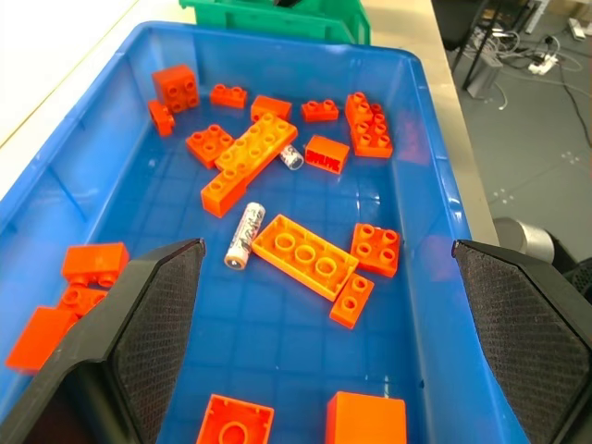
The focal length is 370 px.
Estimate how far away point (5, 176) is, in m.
0.259
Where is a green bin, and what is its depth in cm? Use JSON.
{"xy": [331, 20], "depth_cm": 29.7}
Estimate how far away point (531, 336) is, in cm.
6.6
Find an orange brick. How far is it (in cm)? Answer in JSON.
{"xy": [313, 261], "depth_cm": 22.2}
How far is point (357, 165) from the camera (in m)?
0.290
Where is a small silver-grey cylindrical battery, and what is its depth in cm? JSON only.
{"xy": [237, 254], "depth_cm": 22.2}
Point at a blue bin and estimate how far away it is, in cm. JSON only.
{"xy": [105, 180], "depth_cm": 24.6}
